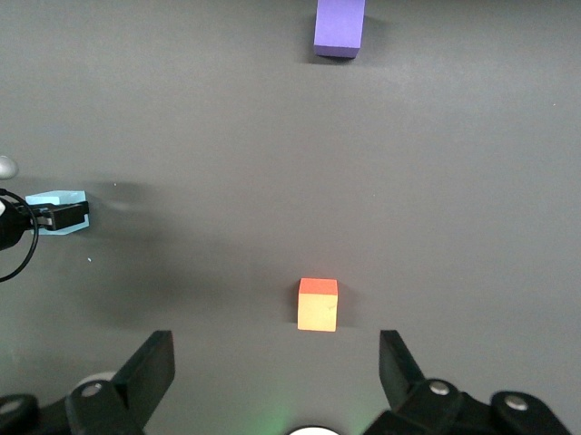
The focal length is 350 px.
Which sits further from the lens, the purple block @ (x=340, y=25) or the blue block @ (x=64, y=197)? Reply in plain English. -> In this photo, of the blue block @ (x=64, y=197) and the purple block @ (x=340, y=25), the more distant one is the blue block.
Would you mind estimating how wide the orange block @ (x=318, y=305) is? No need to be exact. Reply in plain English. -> A gripper closing on the orange block @ (x=318, y=305) needs an opening of about 6 centimetres.
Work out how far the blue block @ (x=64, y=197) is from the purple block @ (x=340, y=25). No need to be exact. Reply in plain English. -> Going straight from the blue block @ (x=64, y=197) to the purple block @ (x=340, y=25) covers 49 centimetres.
